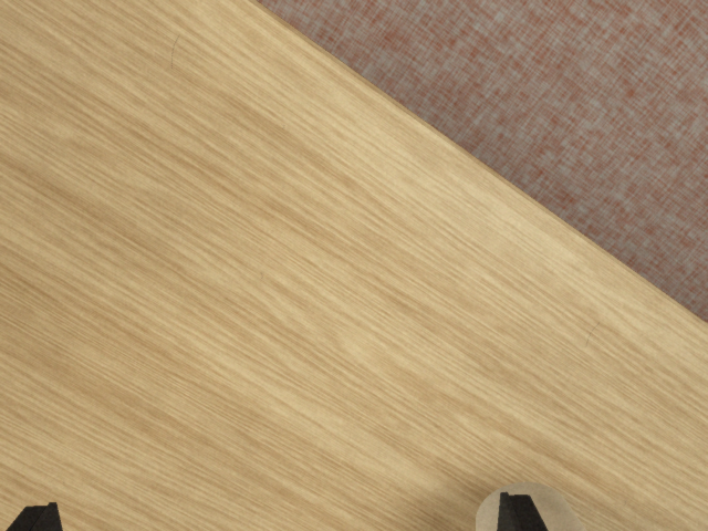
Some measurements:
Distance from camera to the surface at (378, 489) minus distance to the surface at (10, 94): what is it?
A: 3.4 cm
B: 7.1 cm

B: 7.1 cm

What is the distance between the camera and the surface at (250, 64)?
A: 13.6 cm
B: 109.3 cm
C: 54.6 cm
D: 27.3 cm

D: 27.3 cm

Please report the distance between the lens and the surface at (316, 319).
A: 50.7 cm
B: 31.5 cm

B: 31.5 cm

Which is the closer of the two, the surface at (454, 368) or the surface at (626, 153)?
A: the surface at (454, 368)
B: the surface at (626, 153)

A: the surface at (454, 368)

